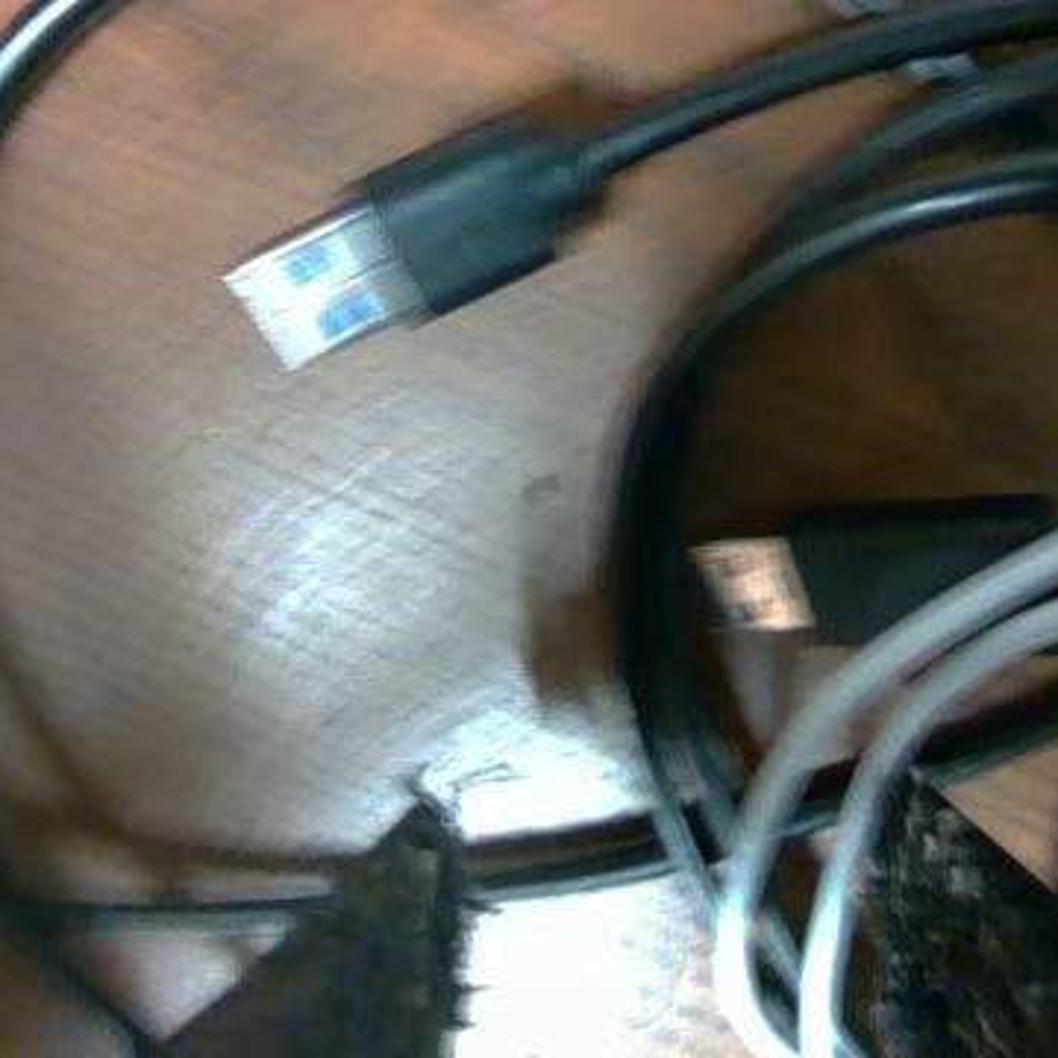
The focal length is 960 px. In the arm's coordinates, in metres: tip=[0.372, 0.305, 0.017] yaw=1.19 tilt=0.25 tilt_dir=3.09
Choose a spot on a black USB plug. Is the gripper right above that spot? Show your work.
Black USB plug: at (371, 268)
Spot straight below the gripper: (655, 772)
Error right in the image ≈ -0.033 m
Error up in the image ≈ 0.060 m
Image right, in the arm's axes = (cos(yaw), sin(yaw)) = (cos(1.19), sin(1.19)) = (0.372, 0.928)
Image up, in the arm's axes = (-sin(yaw), cos(yaw)) = (-0.928, 0.372)
Move = error right · image right + error up · image up = -0.033 · (0.372, 0.928) + 0.060 · (-0.928, 0.372) = (-0.068, -0.008) m
Goal = tip + move = (0.372, 0.305) + (-0.068, -0.008) = (0.304, 0.297) m
Distance to move = √((-0.068)² + (-0.008)²) = 0.068 m
Lined up (within 0.02 m)? 0.068 ≥ 0.02, so no
